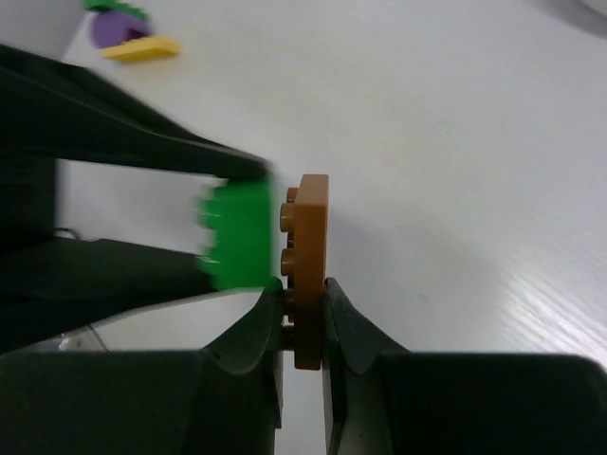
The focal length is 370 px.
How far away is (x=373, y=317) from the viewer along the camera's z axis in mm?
286

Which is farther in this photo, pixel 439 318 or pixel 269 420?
pixel 439 318

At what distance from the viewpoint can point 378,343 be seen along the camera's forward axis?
83mm

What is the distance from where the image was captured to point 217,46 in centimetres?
39.1

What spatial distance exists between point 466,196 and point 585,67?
0.371 feet

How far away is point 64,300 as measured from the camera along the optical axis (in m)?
0.105

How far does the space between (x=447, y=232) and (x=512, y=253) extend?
0.045 metres

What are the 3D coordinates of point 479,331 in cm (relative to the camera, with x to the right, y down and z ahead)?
(11.7, 6.9, 25.3)

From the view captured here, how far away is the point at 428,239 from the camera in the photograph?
0.905ft

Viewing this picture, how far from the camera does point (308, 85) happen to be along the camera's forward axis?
0.337m

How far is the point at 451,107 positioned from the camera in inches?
11.06

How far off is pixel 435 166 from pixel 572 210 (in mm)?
93

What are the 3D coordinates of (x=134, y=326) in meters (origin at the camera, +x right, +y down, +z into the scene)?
(-0.183, 0.101, 0.389)

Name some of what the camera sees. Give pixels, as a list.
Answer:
- plate (598, 5)

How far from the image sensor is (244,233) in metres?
0.118

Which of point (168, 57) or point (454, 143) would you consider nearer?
point (454, 143)

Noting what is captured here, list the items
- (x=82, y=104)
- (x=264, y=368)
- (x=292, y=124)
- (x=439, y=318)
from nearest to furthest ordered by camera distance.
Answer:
1. (x=264, y=368)
2. (x=82, y=104)
3. (x=439, y=318)
4. (x=292, y=124)

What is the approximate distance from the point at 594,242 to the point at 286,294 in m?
0.217
